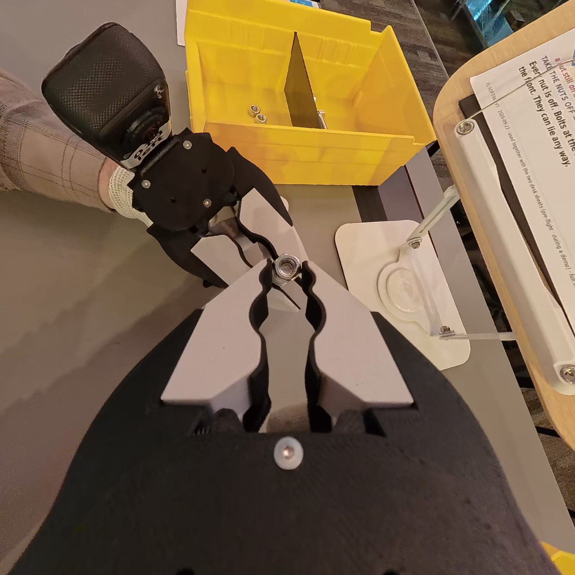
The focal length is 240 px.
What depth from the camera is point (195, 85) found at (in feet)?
0.978

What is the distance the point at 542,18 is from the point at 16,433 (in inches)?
22.04

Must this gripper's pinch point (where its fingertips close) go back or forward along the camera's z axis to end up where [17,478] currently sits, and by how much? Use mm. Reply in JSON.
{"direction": "forward", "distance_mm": 49}

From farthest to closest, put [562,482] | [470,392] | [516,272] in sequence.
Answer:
[562,482] > [470,392] > [516,272]

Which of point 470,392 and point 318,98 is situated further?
point 318,98

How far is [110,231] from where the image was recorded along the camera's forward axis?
0.912 feet

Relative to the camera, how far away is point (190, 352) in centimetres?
7.6

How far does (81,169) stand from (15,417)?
228 millimetres

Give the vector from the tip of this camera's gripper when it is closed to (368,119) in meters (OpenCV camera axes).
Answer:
(0.137, -0.270, 0.258)

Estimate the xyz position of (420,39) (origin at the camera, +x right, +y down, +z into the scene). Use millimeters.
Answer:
(1508, -2817, 2739)

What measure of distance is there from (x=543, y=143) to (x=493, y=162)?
39mm

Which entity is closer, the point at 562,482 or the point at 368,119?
the point at 368,119

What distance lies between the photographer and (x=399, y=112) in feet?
1.159

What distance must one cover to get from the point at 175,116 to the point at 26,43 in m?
0.203

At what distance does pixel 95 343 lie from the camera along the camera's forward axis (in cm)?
24.3

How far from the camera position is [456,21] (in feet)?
10.071

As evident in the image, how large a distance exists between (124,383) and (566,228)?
0.269m

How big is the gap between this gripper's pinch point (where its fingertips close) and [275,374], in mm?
169

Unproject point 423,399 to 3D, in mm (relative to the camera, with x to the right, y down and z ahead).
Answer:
(36, 30, 64)

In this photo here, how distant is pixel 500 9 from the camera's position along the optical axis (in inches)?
116.88

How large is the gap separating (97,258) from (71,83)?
0.223m

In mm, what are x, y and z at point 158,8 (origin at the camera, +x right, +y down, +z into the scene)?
(-211, -458, 396)

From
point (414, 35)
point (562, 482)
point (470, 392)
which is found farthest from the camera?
point (414, 35)

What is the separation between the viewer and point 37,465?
207 mm

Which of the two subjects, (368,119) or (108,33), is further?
(368,119)

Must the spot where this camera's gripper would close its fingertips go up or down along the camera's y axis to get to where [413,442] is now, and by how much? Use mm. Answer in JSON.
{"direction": "down", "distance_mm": 50}

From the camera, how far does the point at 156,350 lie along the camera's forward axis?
0.077 meters
